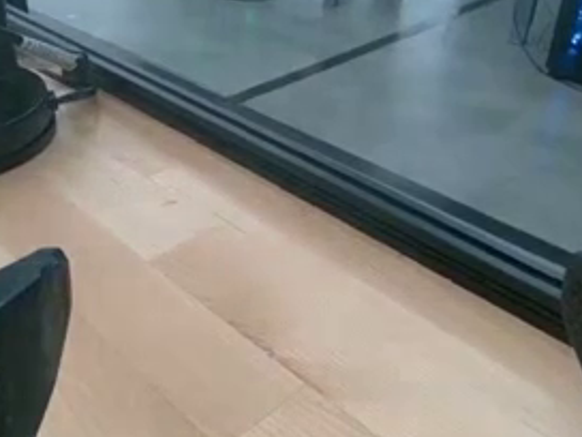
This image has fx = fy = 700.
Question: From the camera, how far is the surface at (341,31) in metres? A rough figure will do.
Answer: Roughly 2.98 m.

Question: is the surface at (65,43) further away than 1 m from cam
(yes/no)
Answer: No

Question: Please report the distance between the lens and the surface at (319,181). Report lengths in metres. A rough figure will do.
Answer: It's 0.41 m away.

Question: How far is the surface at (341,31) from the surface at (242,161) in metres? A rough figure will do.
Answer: roughly 2.67 m

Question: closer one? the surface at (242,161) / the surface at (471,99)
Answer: The surface at (242,161), I think.

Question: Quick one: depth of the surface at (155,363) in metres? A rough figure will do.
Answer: I'd estimate 0.30 m.

